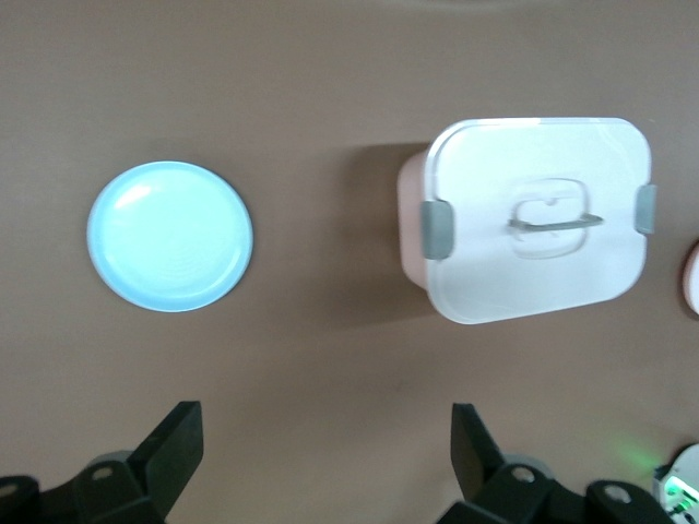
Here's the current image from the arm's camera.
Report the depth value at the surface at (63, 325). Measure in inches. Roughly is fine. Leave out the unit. 20
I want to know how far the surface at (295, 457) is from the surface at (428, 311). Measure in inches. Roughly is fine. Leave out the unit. 12
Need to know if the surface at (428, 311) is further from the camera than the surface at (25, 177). Yes.
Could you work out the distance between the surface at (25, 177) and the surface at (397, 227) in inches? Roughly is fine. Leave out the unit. 18
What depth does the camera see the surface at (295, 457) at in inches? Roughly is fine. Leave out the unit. 25
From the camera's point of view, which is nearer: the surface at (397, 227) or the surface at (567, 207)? surface at (567, 207)
